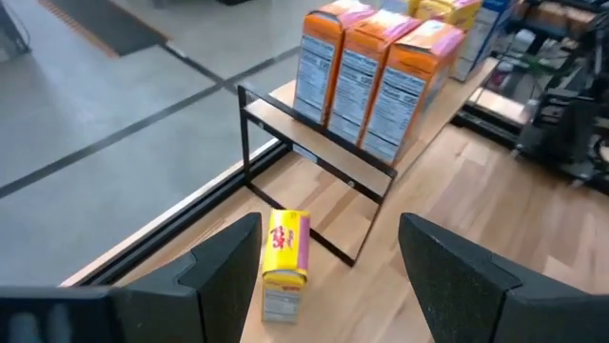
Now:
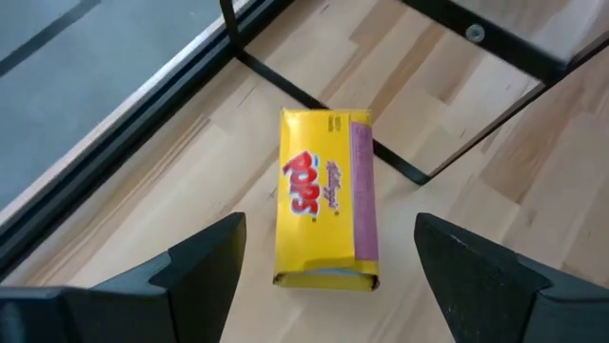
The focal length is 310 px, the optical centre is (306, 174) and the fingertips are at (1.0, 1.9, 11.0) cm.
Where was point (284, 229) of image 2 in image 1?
[269, 254]
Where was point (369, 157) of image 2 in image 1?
[308, 230]
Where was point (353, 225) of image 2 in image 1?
[297, 254]
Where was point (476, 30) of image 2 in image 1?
[351, 183]
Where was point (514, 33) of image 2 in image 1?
[363, 185]
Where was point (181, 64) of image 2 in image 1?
[215, 186]
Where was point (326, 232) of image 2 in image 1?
[285, 256]
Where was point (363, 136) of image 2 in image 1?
[306, 221]
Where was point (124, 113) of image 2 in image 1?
[178, 210]
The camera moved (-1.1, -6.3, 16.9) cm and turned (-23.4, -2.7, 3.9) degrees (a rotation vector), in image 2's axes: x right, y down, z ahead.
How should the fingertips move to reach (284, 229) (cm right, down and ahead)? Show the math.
Same point in image 1: (269, 254)
Lens distortion: small
With the camera's turn undone = (269, 254) rotated by (23.4, 2.7, -3.9) degrees = (286, 127)
Shift in y = 127 - 229 = -102 px
Pixels from centre = 127 - 174 = -47 px
Depth = (focal length * move down - pixels from centre * move ahead) / shift = (310 * (-6.3) - (-47) * 16.9) / (-102) = (-1953 - (-794.3)) / (-102) = -1158.7 / (-102) = 11.4 cm
Right of the camera = (x - centre x) * depth / focal length = (284 - 306) * 11.4 / 310 = -0.8 cm
Down from the camera = (y - centre y) * depth / focal length = (229 - 174) * 11.4 / 310 = 2.0 cm
Offset = (right, down, depth) - fingertips = (-0.8, 2.0, 11.4) - (1.0, 1.9, 11.0) = (-1.8, 0.1, 0.4) cm
Would closing now pinch that exact spot? yes
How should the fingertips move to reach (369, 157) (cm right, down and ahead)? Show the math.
Same point in image 1: (308, 230)
Lens distortion: small
With the camera's turn undone = (308, 230) rotated by (23.4, 2.7, -3.9) degrees = (322, 101)
Shift in y = 101 - 157 = -56 px
Pixels from centre = 101 - 174 = -73 px
Depth = (focal length * move down - pixels from centre * move ahead) / shift = (310 * (-6.3) - (-73) * 16.9) / (-56) = (-1953 - (-1233.7)) / (-56) = -719.3 / (-56) = 12.8 cm
Right of the camera = (x - centre x) * depth / focal length = (369 - 306) * 12.8 / 310 = 2.6 cm
Down from the camera = (y - centre y) * depth / focal length = (157 - 174) * 12.8 / 310 = -0.7 cm
Offset = (right, down, depth) - fingertips = (2.6, -0.7, 12.8) - (1.0, 1.9, 11.0) = (1.6, -2.6, 1.8) cm
Would closing now pinch that exact spot? no
